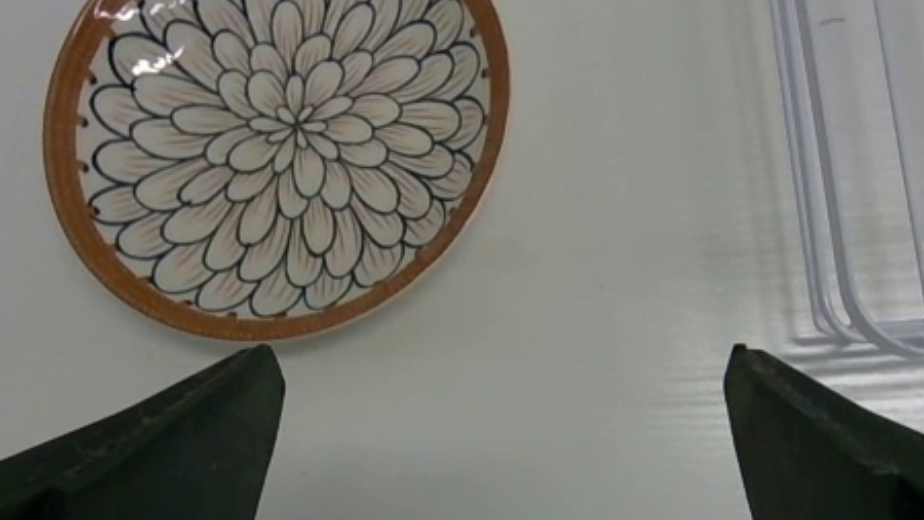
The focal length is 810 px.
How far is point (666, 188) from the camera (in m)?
0.350
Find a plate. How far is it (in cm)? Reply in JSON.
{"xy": [278, 103], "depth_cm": 36.7}
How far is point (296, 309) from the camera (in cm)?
33.4
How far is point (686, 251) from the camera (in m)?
0.343
